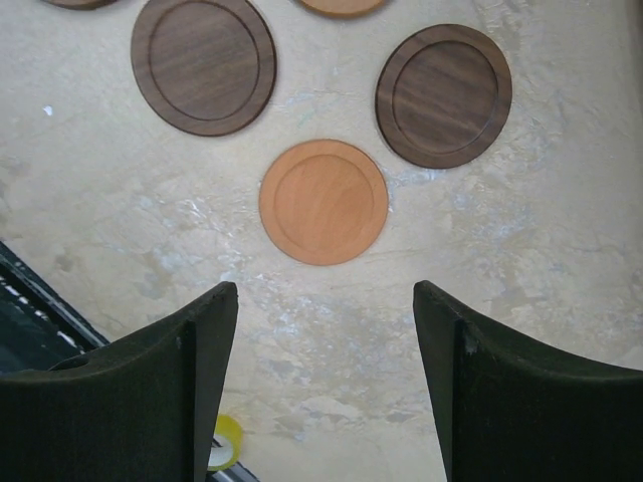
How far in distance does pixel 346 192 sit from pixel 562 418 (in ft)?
0.753

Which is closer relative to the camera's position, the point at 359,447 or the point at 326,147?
the point at 326,147

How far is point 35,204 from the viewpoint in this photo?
0.906ft

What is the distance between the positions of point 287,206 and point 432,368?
0.179m

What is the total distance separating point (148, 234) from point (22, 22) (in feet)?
0.484

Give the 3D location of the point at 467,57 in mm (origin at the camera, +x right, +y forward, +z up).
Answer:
(89, 249, 120)

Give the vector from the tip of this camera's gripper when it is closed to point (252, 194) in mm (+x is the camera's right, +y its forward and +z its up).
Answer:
(-52, 130, 53)

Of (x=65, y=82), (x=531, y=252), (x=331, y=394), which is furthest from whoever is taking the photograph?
(x=331, y=394)

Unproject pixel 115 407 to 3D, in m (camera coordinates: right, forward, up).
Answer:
(-0.035, 0.065, -0.027)

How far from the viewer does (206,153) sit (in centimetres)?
26.9

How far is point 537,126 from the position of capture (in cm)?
27.0

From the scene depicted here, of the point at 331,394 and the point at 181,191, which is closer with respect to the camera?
the point at 181,191

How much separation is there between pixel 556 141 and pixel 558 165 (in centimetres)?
1.7

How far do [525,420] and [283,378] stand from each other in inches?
11.30

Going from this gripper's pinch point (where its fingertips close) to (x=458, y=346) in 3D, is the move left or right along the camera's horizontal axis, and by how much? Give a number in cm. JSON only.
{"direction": "right", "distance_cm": 3.4}

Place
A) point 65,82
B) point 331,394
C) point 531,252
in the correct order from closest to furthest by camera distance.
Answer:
1. point 65,82
2. point 531,252
3. point 331,394

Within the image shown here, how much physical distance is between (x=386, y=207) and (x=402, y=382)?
15.7cm

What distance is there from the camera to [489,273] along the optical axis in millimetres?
306

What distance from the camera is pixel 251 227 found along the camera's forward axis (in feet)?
0.942

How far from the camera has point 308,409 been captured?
0.343 meters

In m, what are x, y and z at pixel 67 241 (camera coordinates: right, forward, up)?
(-0.191, 0.286, 0.003)

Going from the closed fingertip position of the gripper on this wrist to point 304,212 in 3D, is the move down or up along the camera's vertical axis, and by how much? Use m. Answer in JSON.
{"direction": "up", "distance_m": 0.040}

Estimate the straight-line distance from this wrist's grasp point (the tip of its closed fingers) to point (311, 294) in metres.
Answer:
0.159

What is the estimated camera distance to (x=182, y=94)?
251mm

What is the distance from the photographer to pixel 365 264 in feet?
0.983

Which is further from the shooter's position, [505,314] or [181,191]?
[505,314]

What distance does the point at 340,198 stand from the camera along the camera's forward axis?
0.277 m
